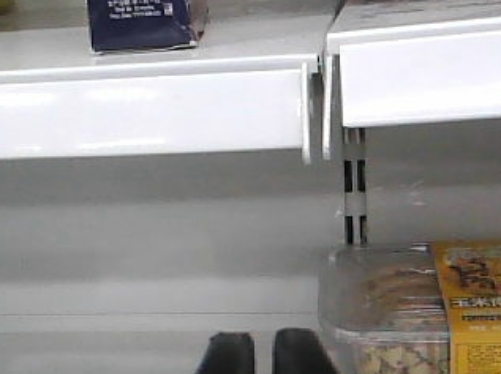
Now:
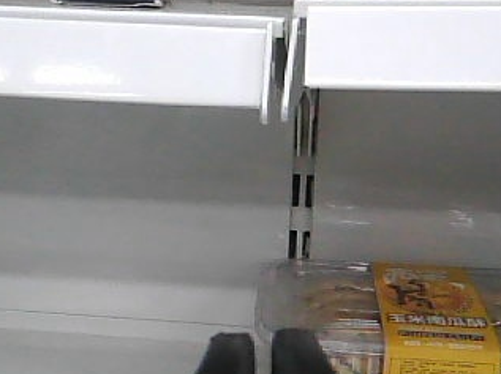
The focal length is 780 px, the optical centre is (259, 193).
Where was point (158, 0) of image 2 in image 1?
[193, 41]
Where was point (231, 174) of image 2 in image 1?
[282, 166]
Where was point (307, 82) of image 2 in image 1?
[347, 123]
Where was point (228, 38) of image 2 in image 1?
[264, 82]
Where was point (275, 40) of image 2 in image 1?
[311, 76]
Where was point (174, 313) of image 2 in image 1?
[240, 305]
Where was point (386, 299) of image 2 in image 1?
[447, 281]
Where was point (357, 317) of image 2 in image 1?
[421, 304]
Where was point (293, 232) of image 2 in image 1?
[348, 218]
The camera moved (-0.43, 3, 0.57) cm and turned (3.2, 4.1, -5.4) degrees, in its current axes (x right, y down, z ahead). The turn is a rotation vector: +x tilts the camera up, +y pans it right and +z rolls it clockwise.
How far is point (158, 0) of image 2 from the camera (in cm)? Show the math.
In image 1: (193, 41)
Lens distortion: small
Without the rotation = (193, 41) rotated by (-3.2, -4.1, 5.4) degrees = (150, 77)
Disparity in y = 77 - 0 = 77 px
Pixels from centre = 77 - 193 = -116 px
Depth = (focal length · move down - pixels from centre · move ahead) / disparity = (780 · 3 - (-116) · 0.57) / 77 = (2340 - (-66.12)) / 77 = 2406.12 / 77 = 31.2 cm
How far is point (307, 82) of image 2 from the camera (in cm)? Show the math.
In image 1: (347, 123)
Lens distortion: small
Without the rotation = (347, 123) rotated by (-3.2, -4.1, 5.4) degrees = (295, 173)
Disparity in y = 173 - 82 = 91 px
Pixels from centre = 173 - 193 = -20 px
Depth = (focal length · move down - pixels from centre · move ahead) / disparity = (780 · 3 - (-20) · 0.57) / 91 = (2340 - (-11.4)) / 91 = 2351.4 / 91 = 25.8 cm
